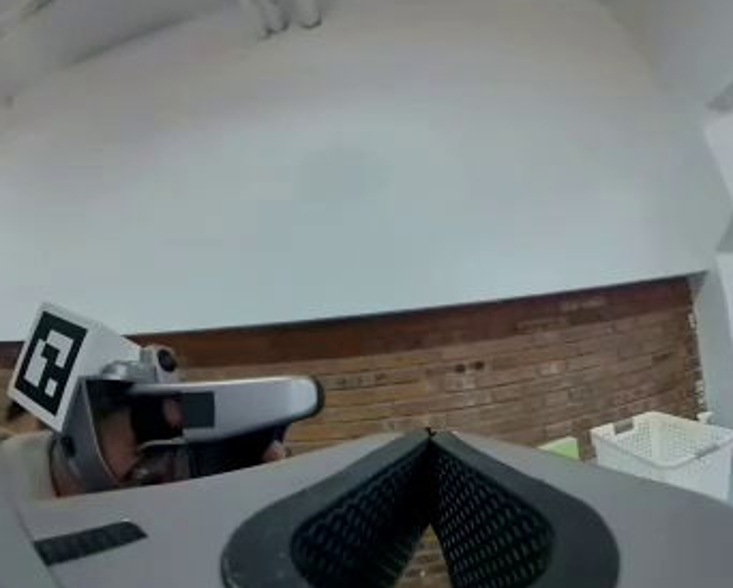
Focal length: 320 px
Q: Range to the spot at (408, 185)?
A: About 1.102 metres
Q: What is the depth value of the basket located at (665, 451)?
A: About 0.694 metres
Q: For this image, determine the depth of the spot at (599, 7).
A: About 1.170 metres
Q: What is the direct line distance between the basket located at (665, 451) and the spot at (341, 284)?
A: About 1.188 metres
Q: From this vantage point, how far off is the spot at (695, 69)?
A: About 0.790 metres
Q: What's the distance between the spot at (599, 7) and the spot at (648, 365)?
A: About 2.027 metres
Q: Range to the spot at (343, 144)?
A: About 1.152 metres
